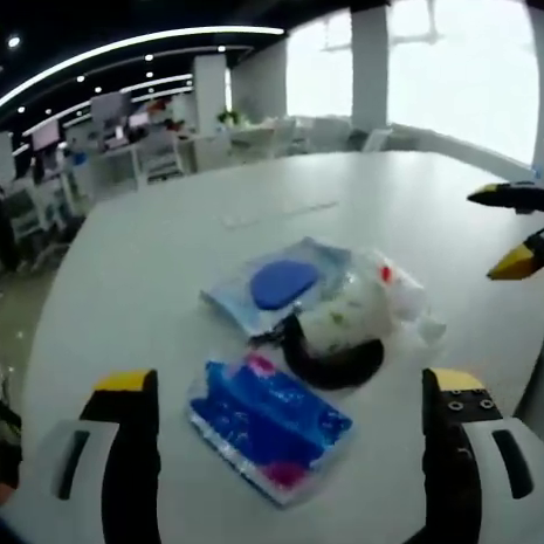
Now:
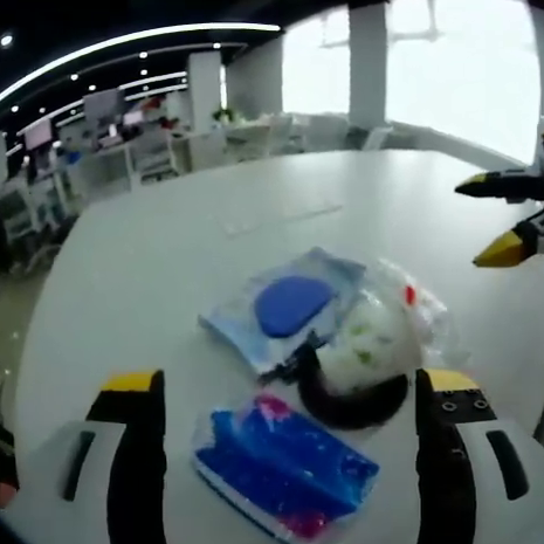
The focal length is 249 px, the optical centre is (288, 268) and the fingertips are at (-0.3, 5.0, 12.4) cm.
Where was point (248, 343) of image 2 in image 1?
[242, 314]
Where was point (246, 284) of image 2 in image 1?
[242, 266]
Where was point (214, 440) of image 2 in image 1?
[207, 392]
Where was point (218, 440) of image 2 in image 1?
[210, 391]
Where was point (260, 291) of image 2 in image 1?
[255, 273]
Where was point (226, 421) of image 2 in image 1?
[218, 373]
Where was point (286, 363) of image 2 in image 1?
[273, 330]
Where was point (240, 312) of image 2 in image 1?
[237, 288]
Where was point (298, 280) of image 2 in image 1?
[290, 264]
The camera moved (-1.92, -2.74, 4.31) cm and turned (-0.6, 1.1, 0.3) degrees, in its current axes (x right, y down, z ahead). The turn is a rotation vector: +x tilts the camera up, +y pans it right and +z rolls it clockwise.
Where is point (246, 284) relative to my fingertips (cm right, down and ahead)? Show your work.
Match in image 1: (242, 266)
Lens distortion: small
With the camera's turn undone = (242, 266) rotated by (0.6, -1.1, -0.3) degrees = (237, 264)
Disparity in y = 264 - 284 = -20 px
Pixels from centre = 264 - 268 = -4 px
Depth = (focal length * move down - pixels from centre * move ahead) / disparity = (249 * (-2.74) - (-4) * 4.31) / (-20) = (-682.26 - (-17.24)) / (-20) = -665.02 / (-20) = 33.3 cm
Right of the camera ≈ -5.7 cm
Down from the camera ≈ 2.3 cm
Offset = (right, down, depth) - fingertips = (-5.7, 2.3, 33.3) - (-0.3, 5.0, 12.4) = (-5.4, -2.7, 20.9) cm
If I closed now, would that point be between the fingertips? no
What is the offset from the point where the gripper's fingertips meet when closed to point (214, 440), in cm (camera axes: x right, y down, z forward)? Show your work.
Match in image 1: (207, 392)
Lens distortion: too large to triangulate
Depth ≈ 16.0 cm
Right of the camera ≈ -6.0 cm
Down from the camera ≈ 14.0 cm
Offset = (right, down, depth) - fingertips = (-6.0, 14.0, 16.0) - (-0.3, 5.0, 12.4) = (-5.7, 9.0, 3.6) cm
If I closed now, would that point be between the fingertips? no
